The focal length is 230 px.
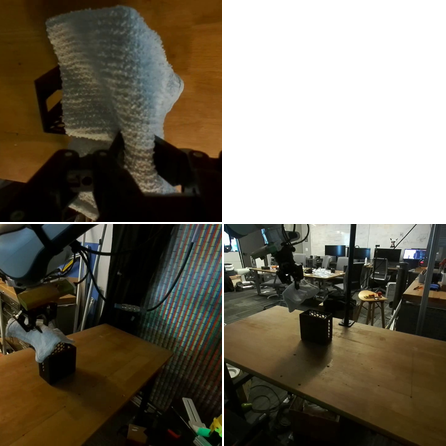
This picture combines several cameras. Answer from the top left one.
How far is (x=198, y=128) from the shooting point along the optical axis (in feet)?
1.37

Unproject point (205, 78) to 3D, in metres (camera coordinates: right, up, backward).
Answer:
(0.151, 0.052, -0.379)

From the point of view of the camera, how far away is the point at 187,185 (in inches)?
4.56

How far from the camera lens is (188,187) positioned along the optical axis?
0.11m

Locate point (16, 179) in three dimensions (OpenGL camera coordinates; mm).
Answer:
(-254, -185, -589)

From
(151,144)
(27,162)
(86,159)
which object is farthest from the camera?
(27,162)

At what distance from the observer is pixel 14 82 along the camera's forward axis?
1.484ft

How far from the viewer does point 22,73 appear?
1.439ft

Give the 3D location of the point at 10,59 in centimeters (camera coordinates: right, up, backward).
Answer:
(-19.8, 10.1, -43.0)

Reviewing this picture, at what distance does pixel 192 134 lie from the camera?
1.397ft

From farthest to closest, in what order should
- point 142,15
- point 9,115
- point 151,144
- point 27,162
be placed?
point 27,162
point 9,115
point 142,15
point 151,144

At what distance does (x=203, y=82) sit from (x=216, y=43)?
0.06 meters

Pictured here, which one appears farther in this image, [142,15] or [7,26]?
[7,26]

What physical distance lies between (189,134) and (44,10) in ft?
1.11

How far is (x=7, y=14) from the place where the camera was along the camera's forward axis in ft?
1.29

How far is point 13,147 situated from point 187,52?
1.429 ft

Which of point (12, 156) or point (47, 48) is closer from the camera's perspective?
point (47, 48)

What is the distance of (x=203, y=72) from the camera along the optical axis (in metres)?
0.38

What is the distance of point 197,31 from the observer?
1.149 feet

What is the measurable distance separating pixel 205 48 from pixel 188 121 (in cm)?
12.7

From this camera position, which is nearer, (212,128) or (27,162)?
(212,128)

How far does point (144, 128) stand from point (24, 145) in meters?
0.44

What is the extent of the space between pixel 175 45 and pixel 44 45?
227mm
